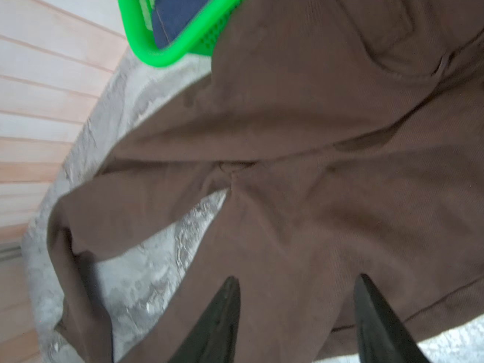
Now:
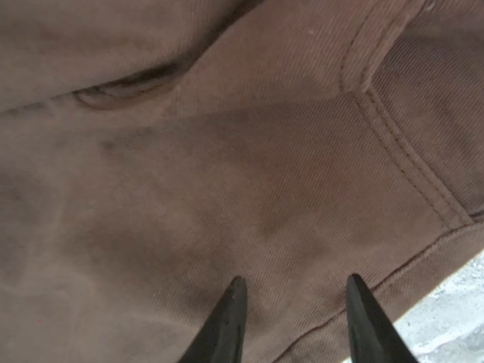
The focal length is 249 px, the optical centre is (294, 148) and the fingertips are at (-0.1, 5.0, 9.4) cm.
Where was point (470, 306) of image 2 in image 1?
out of view
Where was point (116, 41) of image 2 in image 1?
[355, 121]
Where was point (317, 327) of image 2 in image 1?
[464, 286]
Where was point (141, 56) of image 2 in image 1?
[369, 127]
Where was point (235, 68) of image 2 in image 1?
[421, 130]
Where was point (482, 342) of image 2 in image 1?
out of view
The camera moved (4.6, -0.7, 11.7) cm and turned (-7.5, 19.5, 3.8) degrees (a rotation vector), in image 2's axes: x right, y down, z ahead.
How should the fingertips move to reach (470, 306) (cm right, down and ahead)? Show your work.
In image 1: out of view, so can't triangulate
Depth by eye ≈ 12.1 cm
Right of the camera ≈ 8.6 cm
Down from the camera ≈ 7.2 cm
From the fingertips = (right, down, depth) - fingertips = (8.6, 7.2, 12.1) - (-0.1, 5.0, 9.4) = (8.7, 2.2, 2.7) cm
Between the fingers? no
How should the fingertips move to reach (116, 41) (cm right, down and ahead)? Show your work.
In image 1: (355, 121)
Lens distortion: small
With the camera's turn undone = (355, 121) rotated by (7.5, -19.5, -3.8) degrees = (266, 87)
Shift in x = 266 - 116 = 150 px
Pixels from centre = 266 - 294 = -28 px
Depth = (focal length · move right - pixels from centre · move ahead) / shift = (249 · 4.6 - (-28) · 11.7) / 150 = (1145.4 - (-327.6)) / 150 = 1473 / 150 = 9.8 cm
Right of the camera ≈ -7.0 cm
Down from the camera ≈ -4.0 cm
From the fingertips = (right, down, depth) - fingertips = (-7.0, -4.0, 9.8) - (-0.1, 5.0, 9.4) = (-6.9, -9.0, 0.4) cm
Between the fingers? no
